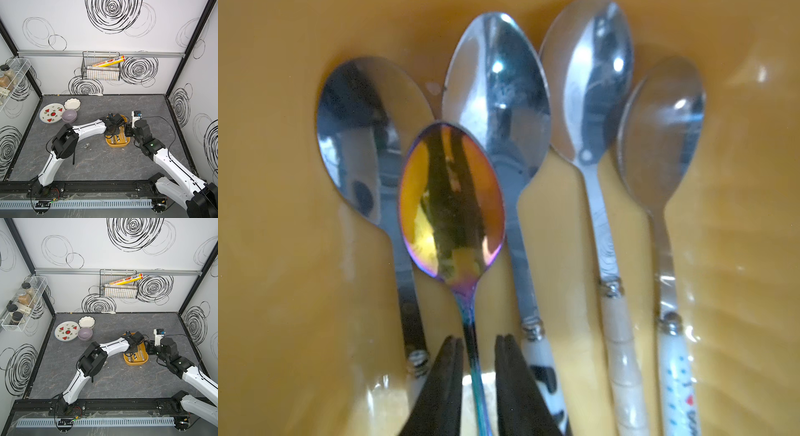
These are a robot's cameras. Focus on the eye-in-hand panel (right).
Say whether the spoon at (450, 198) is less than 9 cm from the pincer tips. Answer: yes
